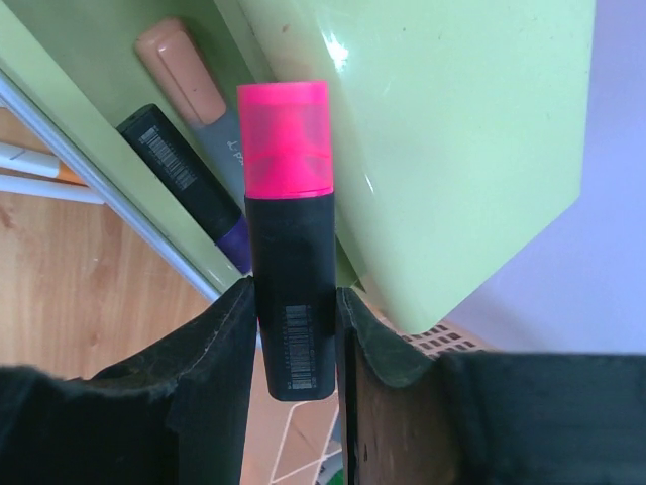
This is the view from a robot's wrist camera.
> depth from camera for the pink-capped highlighter @ 288,192
Answer in a sentence.
The depth at the pink-capped highlighter @ 288,192 is 124mm.
> For this photo, is the peach-capped pen @ 184,69 or the point at 158,421 closer to the camera? Answer in a sentence.
Checking the peach-capped pen @ 184,69 against the point at 158,421, the one with less depth is the point at 158,421.
> Can you tell how far the black marker @ 182,177 is from the camera? Answer in a sentence.
The estimated depth of the black marker @ 182,177 from the camera is 205mm.
> between the point at 393,319 and the point at 509,321 which is further from camera
Answer in a sentence.
Of the two, the point at 393,319 and the point at 509,321, the farther is the point at 509,321.
